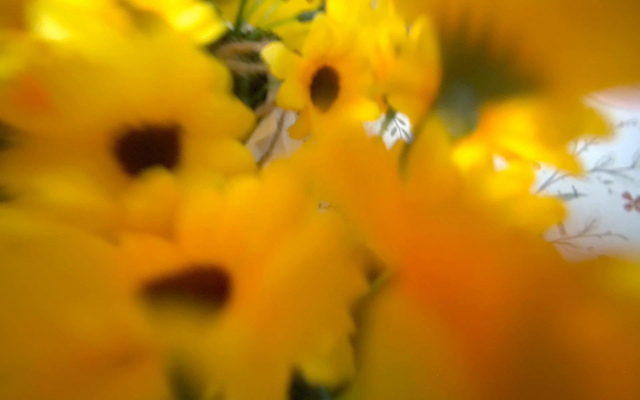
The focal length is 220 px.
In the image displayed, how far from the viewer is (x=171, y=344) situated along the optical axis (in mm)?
63

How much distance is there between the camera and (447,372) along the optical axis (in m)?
0.060

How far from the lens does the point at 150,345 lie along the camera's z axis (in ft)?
0.202

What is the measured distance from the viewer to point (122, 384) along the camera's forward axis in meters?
0.055

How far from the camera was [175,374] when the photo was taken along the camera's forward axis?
0.059 m

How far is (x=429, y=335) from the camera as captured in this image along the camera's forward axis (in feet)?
0.215

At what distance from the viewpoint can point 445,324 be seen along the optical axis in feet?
0.220

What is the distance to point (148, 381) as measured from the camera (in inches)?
2.24

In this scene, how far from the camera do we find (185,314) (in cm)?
6.8
